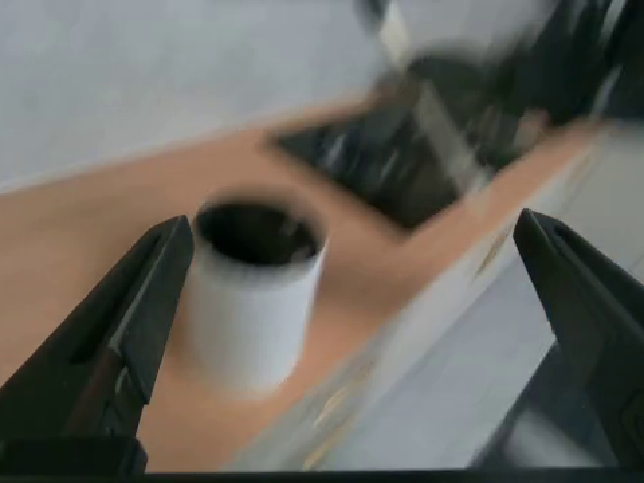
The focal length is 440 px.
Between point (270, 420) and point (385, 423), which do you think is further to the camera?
point (385, 423)

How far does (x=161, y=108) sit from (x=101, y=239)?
1.095 feet

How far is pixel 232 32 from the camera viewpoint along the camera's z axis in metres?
0.919

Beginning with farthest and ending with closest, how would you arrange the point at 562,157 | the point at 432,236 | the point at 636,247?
the point at 636,247 > the point at 562,157 > the point at 432,236

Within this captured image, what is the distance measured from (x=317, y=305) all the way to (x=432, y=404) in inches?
37.63

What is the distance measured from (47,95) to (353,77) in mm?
873

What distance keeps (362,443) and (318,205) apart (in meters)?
0.840

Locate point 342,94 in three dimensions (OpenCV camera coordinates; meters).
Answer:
(0.064, -0.455, 1.365)

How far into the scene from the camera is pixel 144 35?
777mm

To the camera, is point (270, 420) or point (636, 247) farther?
point (636, 247)

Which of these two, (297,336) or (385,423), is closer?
(297,336)

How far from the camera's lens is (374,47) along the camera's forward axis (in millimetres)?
1349

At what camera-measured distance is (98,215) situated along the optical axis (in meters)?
0.729

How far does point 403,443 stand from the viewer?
1.375 meters

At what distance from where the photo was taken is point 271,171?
3.187 feet

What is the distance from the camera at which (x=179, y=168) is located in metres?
0.893

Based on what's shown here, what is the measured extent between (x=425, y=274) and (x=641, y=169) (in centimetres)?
151.7

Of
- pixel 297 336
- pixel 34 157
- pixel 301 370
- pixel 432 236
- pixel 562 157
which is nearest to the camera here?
pixel 297 336

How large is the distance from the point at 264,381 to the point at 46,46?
603mm

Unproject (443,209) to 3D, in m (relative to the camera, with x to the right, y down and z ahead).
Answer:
(0.278, -0.072, 1.006)

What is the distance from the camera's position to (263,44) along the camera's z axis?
100.4 cm

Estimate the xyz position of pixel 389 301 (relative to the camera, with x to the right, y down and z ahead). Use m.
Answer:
(0.114, 0.101, 0.743)

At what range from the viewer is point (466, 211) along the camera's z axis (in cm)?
102.7
